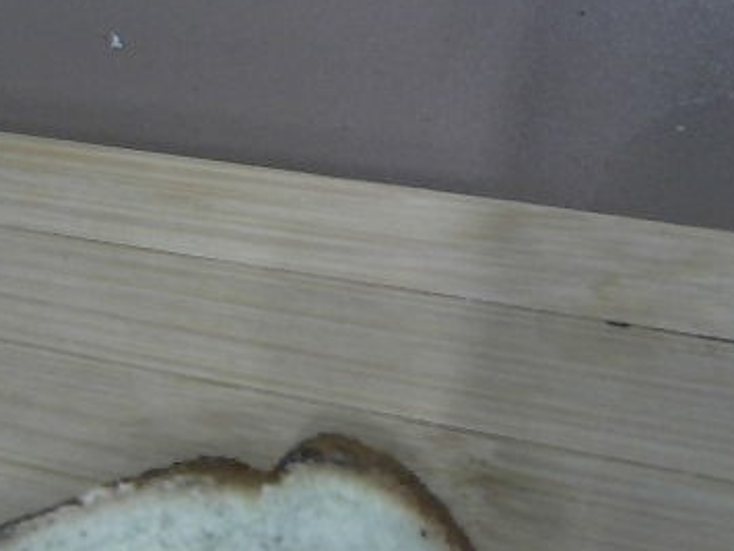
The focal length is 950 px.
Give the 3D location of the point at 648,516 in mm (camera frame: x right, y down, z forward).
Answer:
(48, 41, 163)

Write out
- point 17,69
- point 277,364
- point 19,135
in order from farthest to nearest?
point 17,69 > point 19,135 > point 277,364

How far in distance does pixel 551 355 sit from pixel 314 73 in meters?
0.083

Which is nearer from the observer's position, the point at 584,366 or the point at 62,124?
the point at 584,366

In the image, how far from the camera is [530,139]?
194 mm

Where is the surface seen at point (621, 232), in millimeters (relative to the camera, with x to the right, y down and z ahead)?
(46, -8, 171)

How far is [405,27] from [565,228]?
0.203 ft

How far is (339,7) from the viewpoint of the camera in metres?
0.209

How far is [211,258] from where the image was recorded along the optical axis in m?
0.190

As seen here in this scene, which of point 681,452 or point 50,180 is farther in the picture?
point 50,180

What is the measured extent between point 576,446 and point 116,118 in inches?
4.98

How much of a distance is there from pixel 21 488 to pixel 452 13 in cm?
13.2

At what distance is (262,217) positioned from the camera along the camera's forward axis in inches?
7.44

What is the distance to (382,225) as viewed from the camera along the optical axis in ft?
0.599

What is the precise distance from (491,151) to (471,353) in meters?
0.046

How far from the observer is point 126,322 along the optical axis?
0.193 meters

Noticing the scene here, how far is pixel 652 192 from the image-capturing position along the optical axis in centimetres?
18.6

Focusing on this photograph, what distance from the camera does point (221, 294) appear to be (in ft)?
0.619

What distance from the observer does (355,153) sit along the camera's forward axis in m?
0.203

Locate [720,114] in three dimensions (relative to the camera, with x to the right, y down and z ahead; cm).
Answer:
(7.0, -3.2, 18.5)

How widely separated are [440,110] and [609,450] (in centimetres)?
7.8

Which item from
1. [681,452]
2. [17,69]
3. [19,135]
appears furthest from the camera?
[17,69]

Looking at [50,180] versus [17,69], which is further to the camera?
[17,69]
